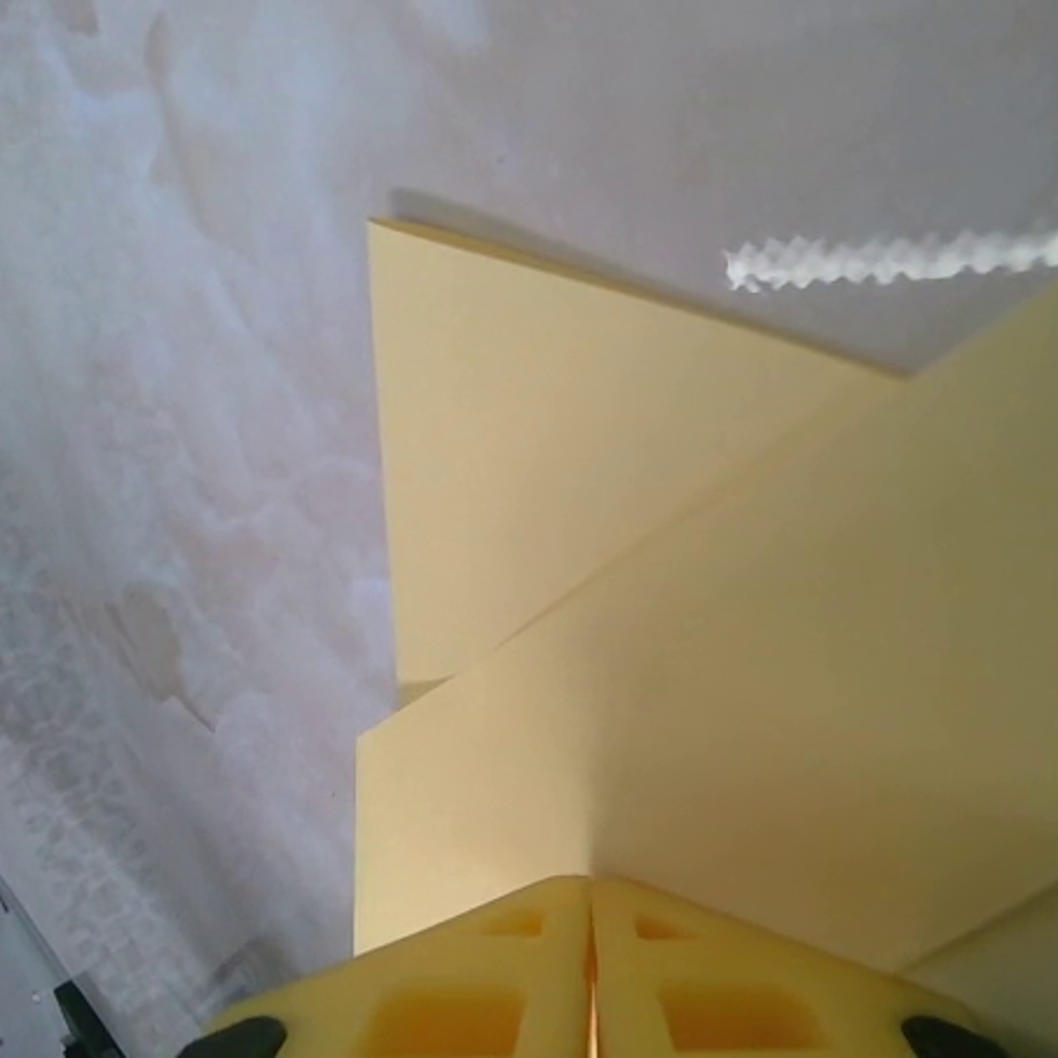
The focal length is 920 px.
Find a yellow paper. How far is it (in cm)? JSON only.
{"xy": [984, 630], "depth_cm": 5.3}
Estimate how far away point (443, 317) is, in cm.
7.9
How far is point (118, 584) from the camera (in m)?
0.175
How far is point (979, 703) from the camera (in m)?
0.055
